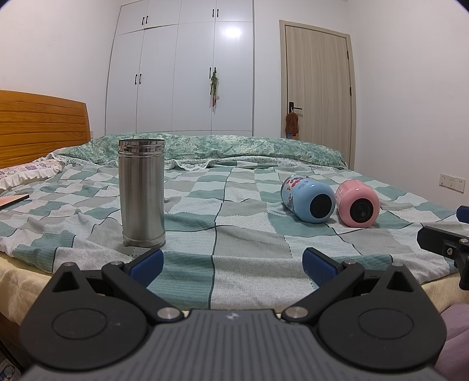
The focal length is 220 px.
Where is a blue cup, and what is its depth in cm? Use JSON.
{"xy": [308, 198], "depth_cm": 36.9}
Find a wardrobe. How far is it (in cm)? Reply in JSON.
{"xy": [182, 67], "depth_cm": 206.0}
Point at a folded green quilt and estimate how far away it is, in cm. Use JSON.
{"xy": [234, 149], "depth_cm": 111.5}
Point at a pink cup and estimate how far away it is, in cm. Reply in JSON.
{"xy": [357, 203], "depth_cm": 34.0}
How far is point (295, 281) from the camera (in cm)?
20.0
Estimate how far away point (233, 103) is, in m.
2.170
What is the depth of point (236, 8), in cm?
187.7
